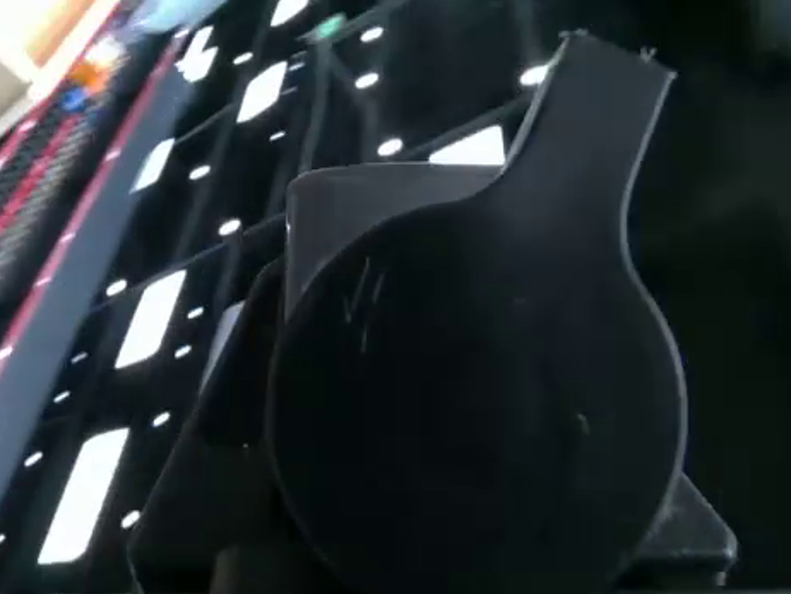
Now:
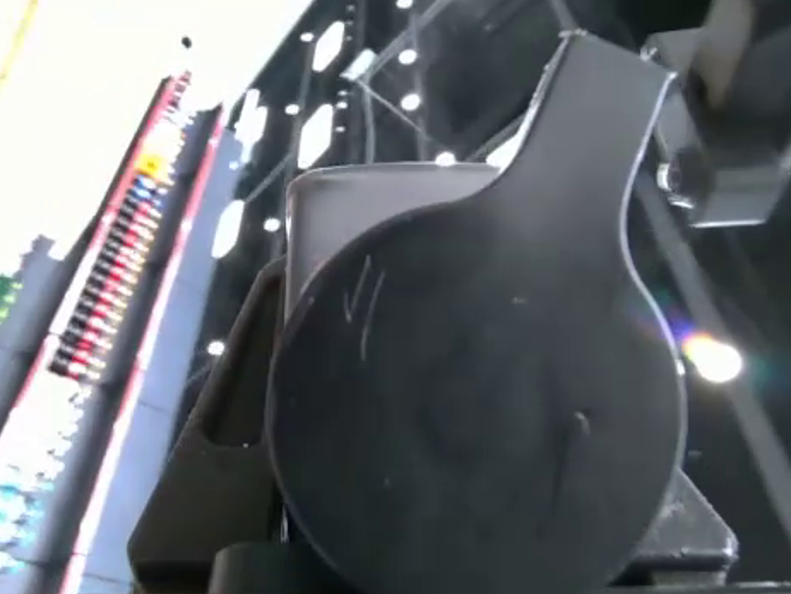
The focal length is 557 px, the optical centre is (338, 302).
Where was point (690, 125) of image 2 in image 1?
out of view
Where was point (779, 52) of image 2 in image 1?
out of view
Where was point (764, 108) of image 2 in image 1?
out of view
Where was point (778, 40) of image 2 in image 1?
out of view
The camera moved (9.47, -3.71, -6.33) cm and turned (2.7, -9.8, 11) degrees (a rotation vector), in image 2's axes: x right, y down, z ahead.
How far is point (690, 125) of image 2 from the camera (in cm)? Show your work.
In image 1: out of view, so can't triangulate
Depth by eye ≈ 19.8 cm
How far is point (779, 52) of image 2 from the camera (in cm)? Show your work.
In image 1: out of view, so can't triangulate
Depth by eye ≈ 17.4 cm
